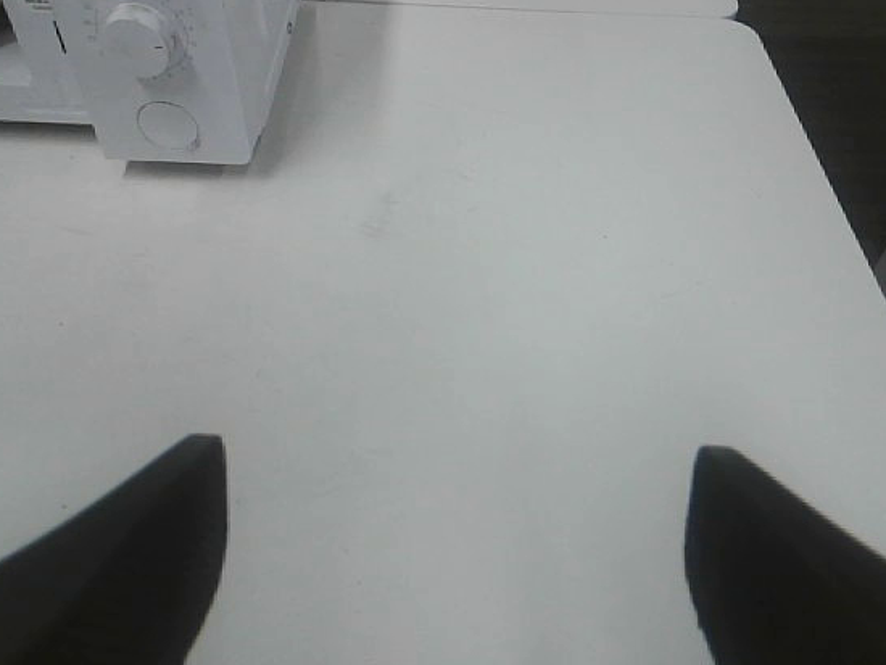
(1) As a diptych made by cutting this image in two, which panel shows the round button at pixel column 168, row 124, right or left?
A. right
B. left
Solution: B
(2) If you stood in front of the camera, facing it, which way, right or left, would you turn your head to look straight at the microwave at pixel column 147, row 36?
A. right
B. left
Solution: A
